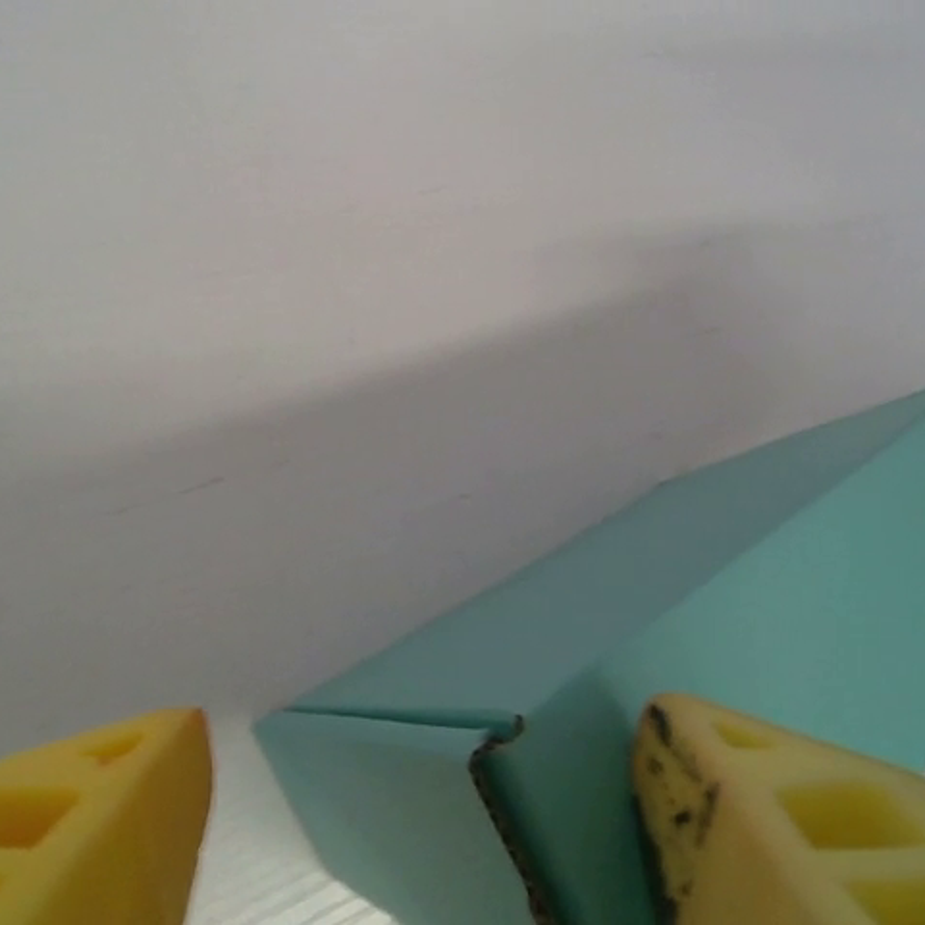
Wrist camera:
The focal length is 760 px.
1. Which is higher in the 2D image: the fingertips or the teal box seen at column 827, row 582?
the teal box seen at column 827, row 582
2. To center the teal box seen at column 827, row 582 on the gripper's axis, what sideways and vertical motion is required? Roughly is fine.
right 0.06 m and up 0.00 m
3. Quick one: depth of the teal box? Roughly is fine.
0.12 m
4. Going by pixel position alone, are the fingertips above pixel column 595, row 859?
yes
